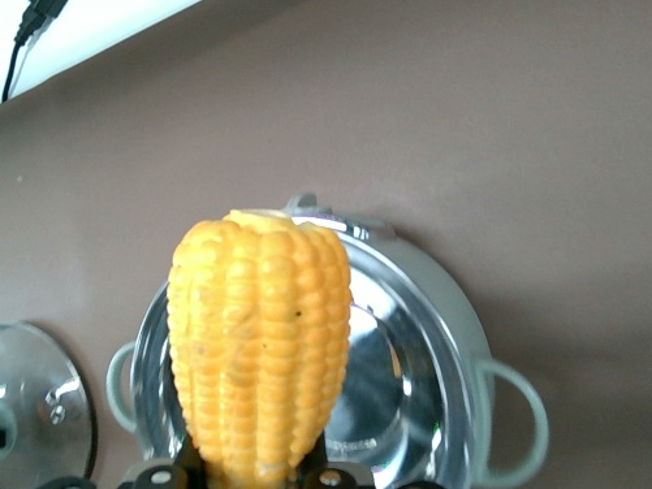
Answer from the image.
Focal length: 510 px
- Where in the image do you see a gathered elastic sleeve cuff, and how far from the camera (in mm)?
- Gathered elastic sleeve cuff not found
